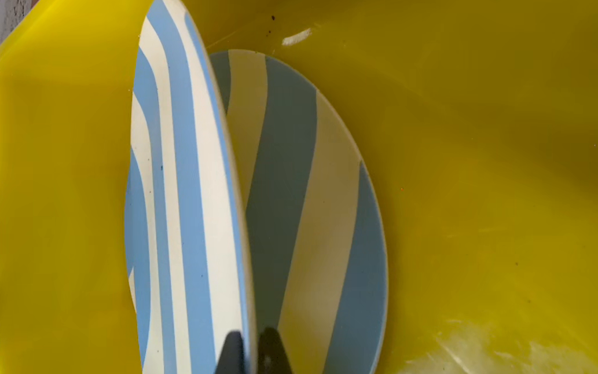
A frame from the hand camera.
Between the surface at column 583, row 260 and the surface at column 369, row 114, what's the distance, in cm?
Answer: 8.5 centimetres.
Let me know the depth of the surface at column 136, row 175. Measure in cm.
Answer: 17.5 centimetres.
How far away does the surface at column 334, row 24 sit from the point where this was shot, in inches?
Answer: 7.1 inches.
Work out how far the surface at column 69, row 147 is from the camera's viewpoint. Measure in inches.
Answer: 10.0 inches.
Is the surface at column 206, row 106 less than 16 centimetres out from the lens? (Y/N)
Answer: Y.
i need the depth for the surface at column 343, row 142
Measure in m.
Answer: 0.177 metres.
